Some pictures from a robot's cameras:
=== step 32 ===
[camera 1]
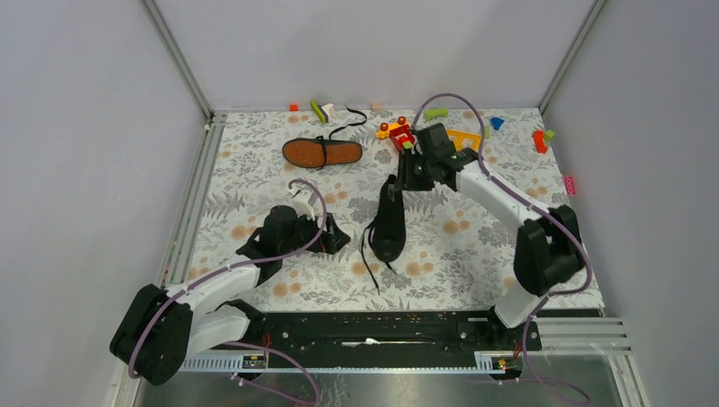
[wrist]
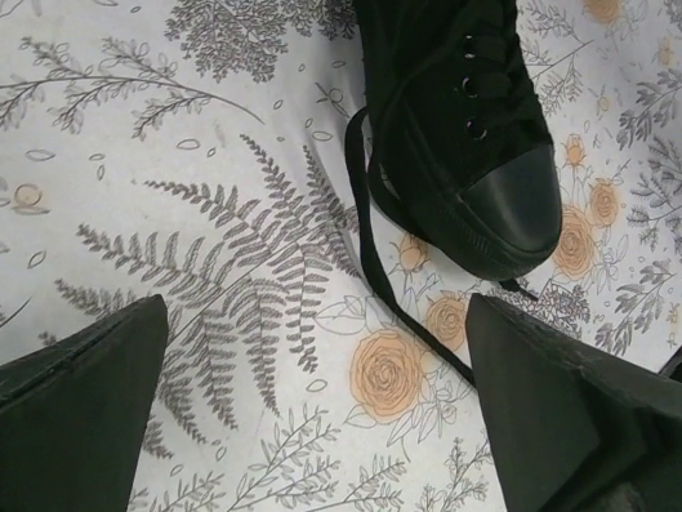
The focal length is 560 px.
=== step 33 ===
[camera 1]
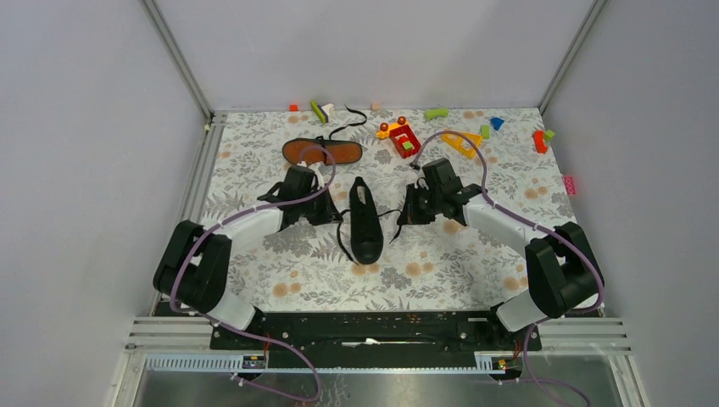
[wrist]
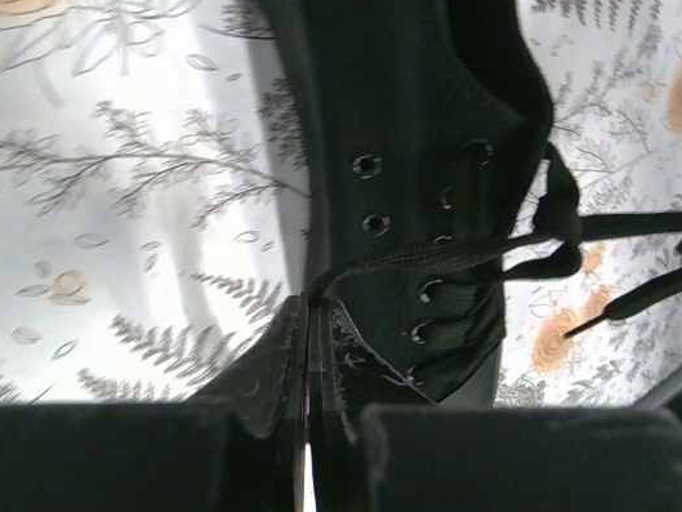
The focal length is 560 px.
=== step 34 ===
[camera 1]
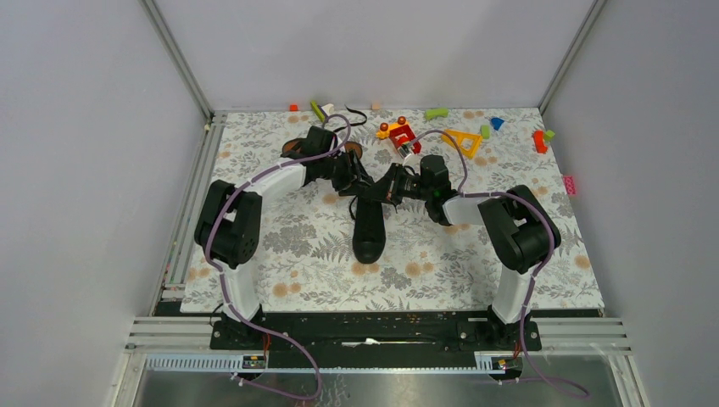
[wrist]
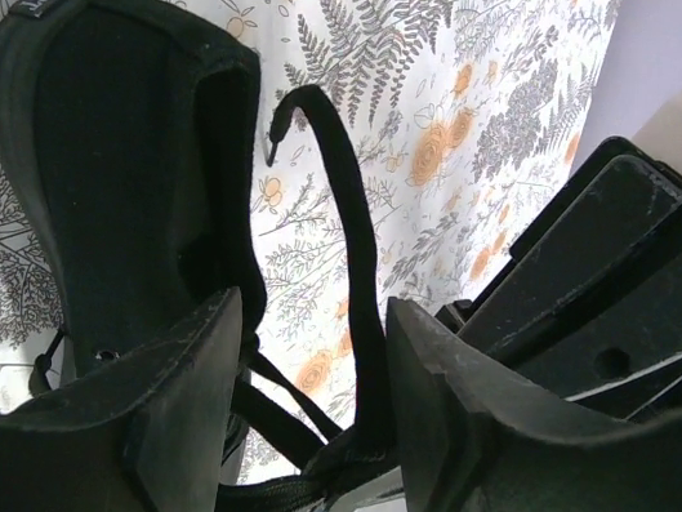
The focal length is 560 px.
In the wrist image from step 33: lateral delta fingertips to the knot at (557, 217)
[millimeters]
Right: 80 millimetres.

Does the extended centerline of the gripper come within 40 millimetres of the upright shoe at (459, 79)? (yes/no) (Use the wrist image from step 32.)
No.

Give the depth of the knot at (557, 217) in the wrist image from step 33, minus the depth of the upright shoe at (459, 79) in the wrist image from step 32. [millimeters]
-36 millimetres.

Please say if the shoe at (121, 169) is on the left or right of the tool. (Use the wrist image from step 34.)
Left.

